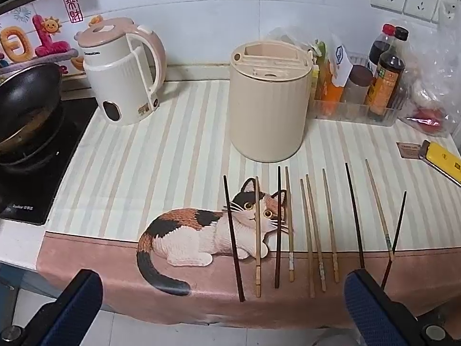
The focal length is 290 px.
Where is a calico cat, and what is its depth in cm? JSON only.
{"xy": [187, 237], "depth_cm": 50.5}
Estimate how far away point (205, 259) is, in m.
0.480
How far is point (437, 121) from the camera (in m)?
0.557
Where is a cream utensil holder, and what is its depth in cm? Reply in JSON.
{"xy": [269, 95], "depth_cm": 44.5}
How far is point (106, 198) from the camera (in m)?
0.557
